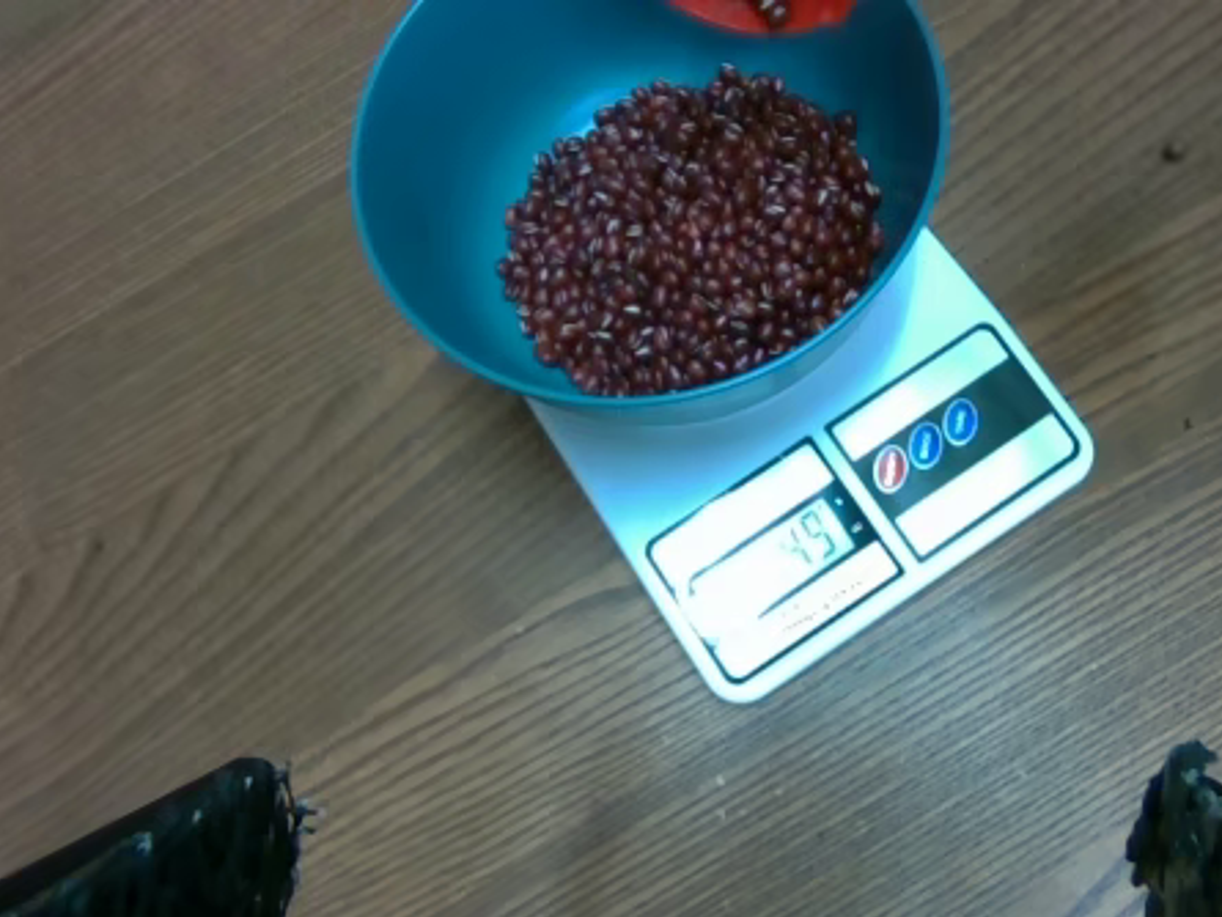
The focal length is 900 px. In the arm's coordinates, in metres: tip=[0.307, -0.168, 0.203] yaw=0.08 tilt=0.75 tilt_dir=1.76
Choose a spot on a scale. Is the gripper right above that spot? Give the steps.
Scale: pixel (789, 509)
Going straight down, the gripper lands at: (787, 781)
Offset right in the image ≈ 0.003 m
Offset up in the image ≈ 0.087 m
Image right, in the arm's axes = (cos(yaw), sin(yaw)) = (cos(0.08), sin(0.08)) = (0.997, 0.080)
Image up, in the arm's axes = (-sin(yaw), cos(yaw)) = (-0.080, 0.997)
Move = offset right * image right + offset up * image up = 0.003 * (0.997, 0.080) + 0.087 * (-0.080, 0.997) = (-0.004, 0.087) m
Goal = tip + move = (0.307, -0.168) + (-0.004, 0.087) = (0.303, -0.081) m
Length of the move = sqrt((-0.004)^2 + 0.087^2) = 0.087 m
Lined up (within 0.02 m)? 0.087 >= 0.02, so no
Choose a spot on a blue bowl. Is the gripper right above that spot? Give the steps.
Blue bowl: pixel (495, 72)
Going straight down, the gripper lands at: (787, 781)
Offset right in the image ≈ -0.090 m
Offset up in the image ≈ 0.223 m
Image right, in the arm's axes = (cos(yaw), sin(yaw)) = (cos(0.08), sin(0.08)) = (0.997, 0.080)
Image up, in the arm's axes = (-sin(yaw), cos(yaw)) = (-0.080, 0.997)
Move = offset right * image right + offset up * image up = -0.090 * (0.997, 0.080) + 0.223 * (-0.080, 0.997) = (-0.108, 0.215) m
Goal = tip + move = (0.307, -0.168) + (-0.108, 0.215) = (0.199, 0.047) m
Length of the move = sqrt((-0.108)^2 + 0.215^2) = 0.241 m
Lined up (within 0.02 m)? 0.241 >= 0.02, so no
